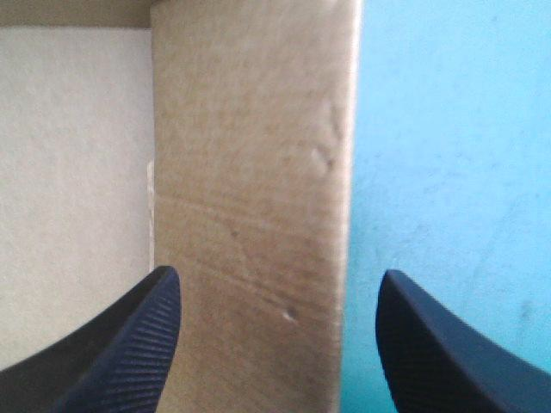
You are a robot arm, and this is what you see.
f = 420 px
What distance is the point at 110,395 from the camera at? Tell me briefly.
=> Somewhere near 7.5 cm.
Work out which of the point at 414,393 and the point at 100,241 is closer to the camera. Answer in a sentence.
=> The point at 414,393 is the nearer one.
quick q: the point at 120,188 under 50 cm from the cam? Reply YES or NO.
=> YES
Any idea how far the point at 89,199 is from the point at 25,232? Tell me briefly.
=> Just about 3.8 cm.
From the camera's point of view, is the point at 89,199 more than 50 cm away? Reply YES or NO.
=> NO
